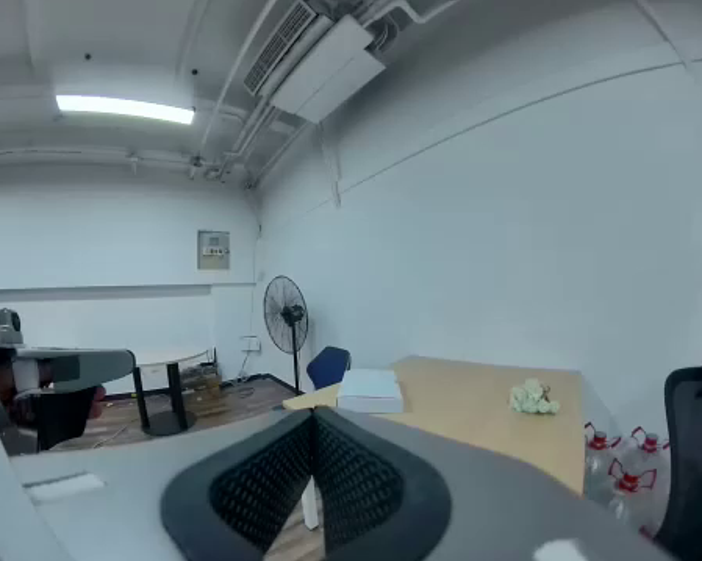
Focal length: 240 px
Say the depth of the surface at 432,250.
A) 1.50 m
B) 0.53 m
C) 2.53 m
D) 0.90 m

A

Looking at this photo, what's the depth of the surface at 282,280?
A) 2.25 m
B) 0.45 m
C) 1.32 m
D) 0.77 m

A

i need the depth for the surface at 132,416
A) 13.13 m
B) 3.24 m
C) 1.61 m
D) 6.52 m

C

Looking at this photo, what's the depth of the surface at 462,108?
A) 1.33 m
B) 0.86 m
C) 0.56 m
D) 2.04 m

A

